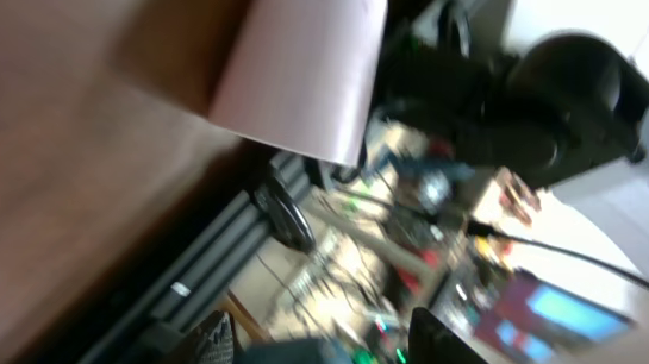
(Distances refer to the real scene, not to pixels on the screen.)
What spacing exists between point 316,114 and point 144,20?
0.076 meters

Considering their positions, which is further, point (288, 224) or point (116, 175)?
point (288, 224)

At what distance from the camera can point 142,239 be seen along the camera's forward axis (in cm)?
19.7

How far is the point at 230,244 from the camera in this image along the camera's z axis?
22.6 cm

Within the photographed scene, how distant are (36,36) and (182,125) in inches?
2.75

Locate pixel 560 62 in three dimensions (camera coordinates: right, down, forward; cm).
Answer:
(12.8, -6.5, 21.1)

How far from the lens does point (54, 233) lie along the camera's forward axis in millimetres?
157

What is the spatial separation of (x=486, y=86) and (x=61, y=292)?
0.854 feet

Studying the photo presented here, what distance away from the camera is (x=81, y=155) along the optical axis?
153mm

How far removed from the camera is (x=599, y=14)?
81.38 inches

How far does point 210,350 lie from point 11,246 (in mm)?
121

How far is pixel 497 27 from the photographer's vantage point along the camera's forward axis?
243.2 cm

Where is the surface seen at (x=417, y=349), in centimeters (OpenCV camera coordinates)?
(2.0, 3.7, 8.3)

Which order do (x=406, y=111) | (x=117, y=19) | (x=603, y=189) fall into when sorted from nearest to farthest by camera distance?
(x=117, y=19) < (x=603, y=189) < (x=406, y=111)

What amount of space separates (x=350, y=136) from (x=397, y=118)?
0.120m

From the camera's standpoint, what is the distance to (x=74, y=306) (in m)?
0.180

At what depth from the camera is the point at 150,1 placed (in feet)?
0.491

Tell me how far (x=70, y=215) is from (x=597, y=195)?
280mm

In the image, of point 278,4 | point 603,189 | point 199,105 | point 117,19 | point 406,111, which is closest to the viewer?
point 117,19

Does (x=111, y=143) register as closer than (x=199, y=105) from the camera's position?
Yes

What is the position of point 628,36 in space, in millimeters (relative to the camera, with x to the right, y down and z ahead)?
(1597, -767, 2038)

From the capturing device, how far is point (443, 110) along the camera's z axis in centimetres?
26.1

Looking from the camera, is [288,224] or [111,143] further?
[288,224]
